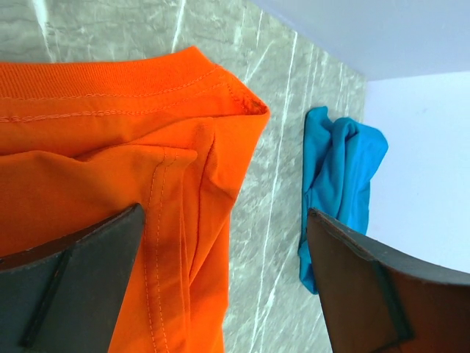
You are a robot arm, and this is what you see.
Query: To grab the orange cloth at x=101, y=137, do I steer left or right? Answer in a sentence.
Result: To center on the orange cloth at x=101, y=137, the arm must translate left.
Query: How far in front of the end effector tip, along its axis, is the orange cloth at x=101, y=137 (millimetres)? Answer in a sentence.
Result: Only counting the approach direction, the orange cloth at x=101, y=137 is forward of the fingertip plane by 12 millimetres.
